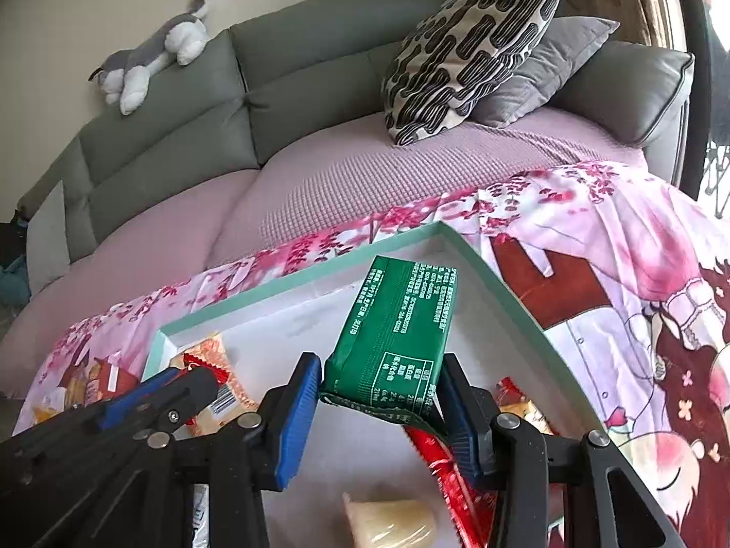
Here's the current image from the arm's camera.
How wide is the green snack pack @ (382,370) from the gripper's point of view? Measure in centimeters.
3.9 cm
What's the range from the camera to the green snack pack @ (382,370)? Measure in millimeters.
106 mm
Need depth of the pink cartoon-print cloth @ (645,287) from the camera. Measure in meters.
0.181 m
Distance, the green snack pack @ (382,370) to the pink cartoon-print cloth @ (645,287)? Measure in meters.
0.224 m
